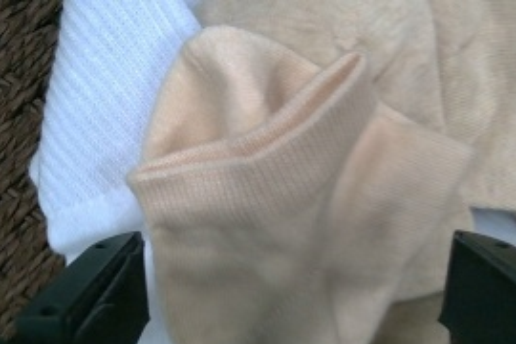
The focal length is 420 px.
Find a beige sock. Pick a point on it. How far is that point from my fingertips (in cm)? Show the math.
Where the fingertips would meet: at (294, 253), depth ≈ 11.2 cm
Beige sock: at (293, 215), depth ≈ 9.8 cm
Forward = object depth − fingertip depth = 9.8 − 11.2 = -1.4 cm
Right of the fingertips ≈ -0.1 cm
Down from the fingertips ≈ -1.0 cm
Total distance = √(forward² + right² + down²) = √((-1.4)² + (-0.1)² + (-1.0)²) = 1.7 cm
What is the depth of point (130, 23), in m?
0.110
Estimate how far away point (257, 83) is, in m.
0.099
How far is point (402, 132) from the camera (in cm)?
10.9
